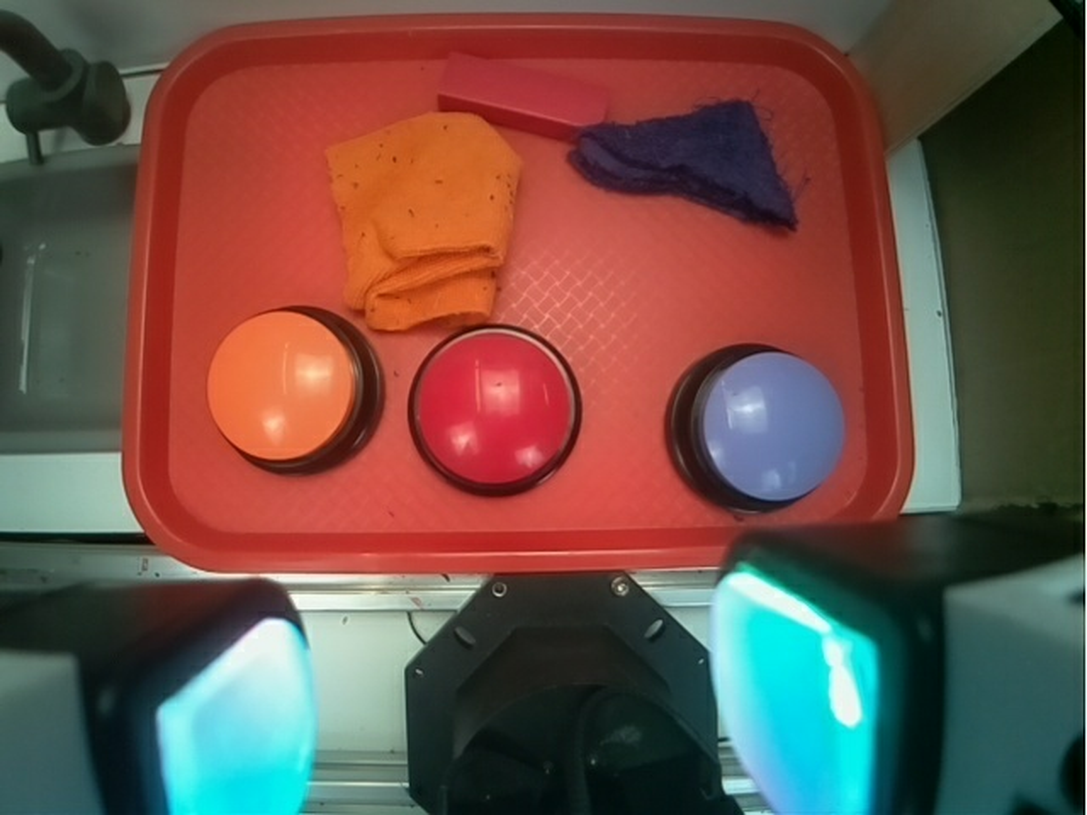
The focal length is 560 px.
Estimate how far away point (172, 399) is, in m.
0.307
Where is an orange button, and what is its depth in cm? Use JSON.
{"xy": [291, 387], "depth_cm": 27.1}
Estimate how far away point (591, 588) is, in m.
0.280
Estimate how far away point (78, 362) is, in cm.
31.9
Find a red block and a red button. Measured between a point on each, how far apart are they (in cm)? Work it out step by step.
Red block: pixel (522, 95), depth: about 29.9 cm
Red button: pixel (496, 408), depth: about 27.2 cm
Gap in the image plane: about 17.1 cm
Depth gap = 29.9 - 27.2 = 2.7 cm
Straight-line distance = sqrt(gap in the image plane^2 + depth gap^2) = sqrt(17.1^2 + 2.7^2) = 17.3 cm
